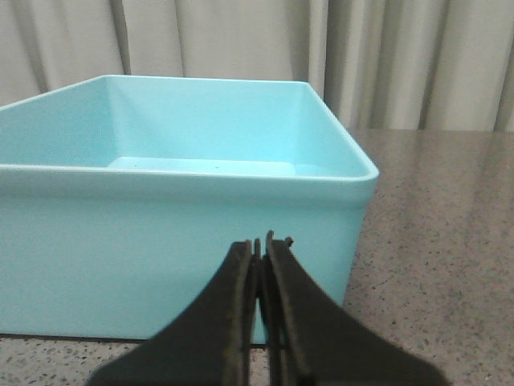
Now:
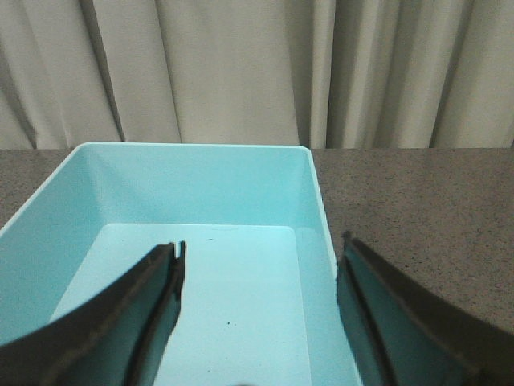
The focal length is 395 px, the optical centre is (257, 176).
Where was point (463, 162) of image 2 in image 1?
[449, 138]
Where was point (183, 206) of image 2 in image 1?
[192, 141]
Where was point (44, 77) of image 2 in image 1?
[70, 52]
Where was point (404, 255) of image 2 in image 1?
[396, 183]
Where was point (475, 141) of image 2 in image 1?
[459, 124]
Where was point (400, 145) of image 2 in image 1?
[391, 130]
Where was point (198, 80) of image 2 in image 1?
[208, 60]
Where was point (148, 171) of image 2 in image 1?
[162, 104]
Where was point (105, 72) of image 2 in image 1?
[125, 50]
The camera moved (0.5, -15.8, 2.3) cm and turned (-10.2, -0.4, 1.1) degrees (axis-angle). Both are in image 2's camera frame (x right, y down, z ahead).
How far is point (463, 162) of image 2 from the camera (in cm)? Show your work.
Match in image 1: (449, 138)
Lens distortion: small
Corrected for the turn = (449, 138) rotated by (10.2, 0.4, -1.1) degrees = (458, 61)
Shift in y = 61 - 162 = -101 px
Pixels from centre = 61 - 176 = -115 px
Depth = (focal length * move down - pixels from centre * move ahead) / shift = (395 * (-15.8) - (-115) * 2.3) / (-101) = (-6241 - (-264.5)) / (-101) = -5976.5 / (-101) = 59.2 cm
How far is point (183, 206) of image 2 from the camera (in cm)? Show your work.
Match in image 1: (192, 141)
Lens distortion: small
Corrected for the turn = (192, 141) rotated by (10.2, 0.4, -1.1) degrees = (191, 70)
Shift in y = 70 - 206 = -136 px
Pixels from centre = 70 - 176 = -106 px
Depth = (focal length * move down - pixels from centre * move ahead) / shift = (395 * (-15.8) - (-106) * 2.3) / (-136) = (-6241 - (-243.8)) / (-136) = -5997.2 / (-136) = 44.1 cm
